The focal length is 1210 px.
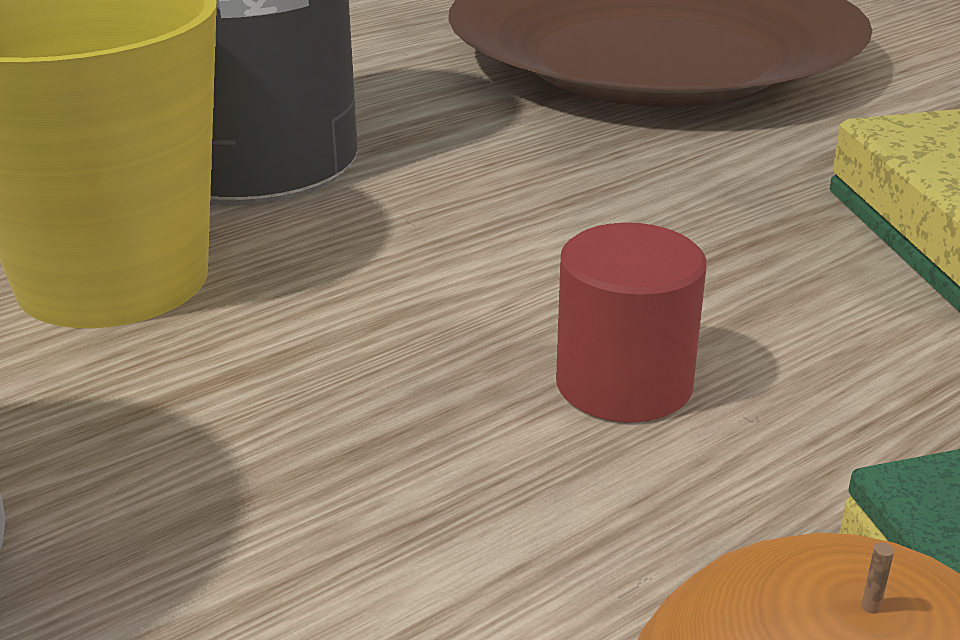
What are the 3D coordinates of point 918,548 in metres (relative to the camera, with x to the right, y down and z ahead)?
(0.081, 0.042, 0.223)

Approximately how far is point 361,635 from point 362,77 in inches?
12.32

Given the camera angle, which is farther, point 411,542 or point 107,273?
point 107,273

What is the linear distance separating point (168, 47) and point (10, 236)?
0.069 meters

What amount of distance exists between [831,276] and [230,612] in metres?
0.206

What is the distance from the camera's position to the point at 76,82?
28.9 centimetres

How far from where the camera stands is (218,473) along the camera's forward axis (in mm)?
281

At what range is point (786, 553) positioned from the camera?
17.3 cm

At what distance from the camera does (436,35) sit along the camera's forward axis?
1.803 feet

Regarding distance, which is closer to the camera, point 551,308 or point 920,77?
point 551,308

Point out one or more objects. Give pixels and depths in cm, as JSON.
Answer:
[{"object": "cylinder", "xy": [629, 321], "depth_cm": 28.1}]

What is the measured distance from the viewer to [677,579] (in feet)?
0.823

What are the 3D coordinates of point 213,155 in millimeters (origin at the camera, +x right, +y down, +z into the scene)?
(-85, -53, 387)

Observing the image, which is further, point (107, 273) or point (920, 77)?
point (920, 77)

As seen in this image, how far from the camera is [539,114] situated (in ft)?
1.536

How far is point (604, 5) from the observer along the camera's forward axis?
1.845 ft

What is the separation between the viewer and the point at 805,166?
42.6cm
